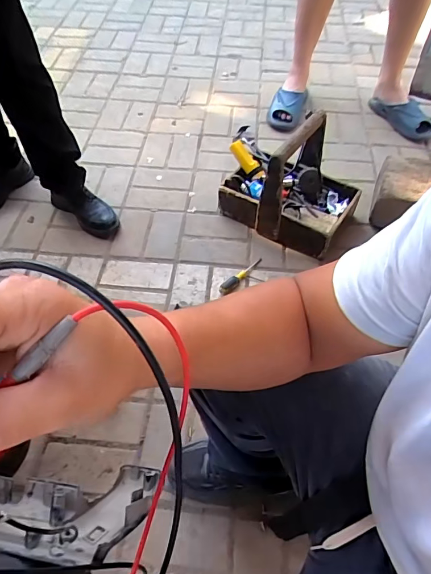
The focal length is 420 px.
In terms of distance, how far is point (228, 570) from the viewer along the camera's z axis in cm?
73.1

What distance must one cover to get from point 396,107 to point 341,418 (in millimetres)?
1408

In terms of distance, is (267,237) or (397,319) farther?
(267,237)

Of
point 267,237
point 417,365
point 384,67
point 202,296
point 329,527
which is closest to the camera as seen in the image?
point 417,365

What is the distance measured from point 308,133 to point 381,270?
0.860 metres

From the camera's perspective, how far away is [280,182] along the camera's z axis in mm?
1062

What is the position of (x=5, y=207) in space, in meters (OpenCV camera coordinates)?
(-0.629, -0.239, 1.247)

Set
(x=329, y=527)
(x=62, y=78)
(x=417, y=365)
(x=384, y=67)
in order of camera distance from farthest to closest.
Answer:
(x=62, y=78) > (x=384, y=67) > (x=329, y=527) > (x=417, y=365)

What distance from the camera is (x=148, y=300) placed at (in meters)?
1.089

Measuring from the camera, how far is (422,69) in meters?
1.062

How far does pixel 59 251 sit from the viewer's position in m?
1.177

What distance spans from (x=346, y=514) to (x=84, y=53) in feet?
6.613

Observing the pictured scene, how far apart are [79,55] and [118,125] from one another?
20.18 inches

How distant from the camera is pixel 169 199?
51.64 inches

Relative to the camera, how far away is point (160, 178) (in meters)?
1.360

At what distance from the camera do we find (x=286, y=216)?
3.702 feet

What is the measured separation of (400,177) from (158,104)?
966mm

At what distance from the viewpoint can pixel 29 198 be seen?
4.165ft

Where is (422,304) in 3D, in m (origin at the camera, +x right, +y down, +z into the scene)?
(0.144, 0.012, 0.291)

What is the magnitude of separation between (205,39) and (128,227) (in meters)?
1.365

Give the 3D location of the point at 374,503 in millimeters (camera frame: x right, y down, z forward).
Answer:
(171, 232, 445)

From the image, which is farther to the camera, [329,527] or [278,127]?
[278,127]

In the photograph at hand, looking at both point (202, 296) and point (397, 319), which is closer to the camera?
point (397, 319)
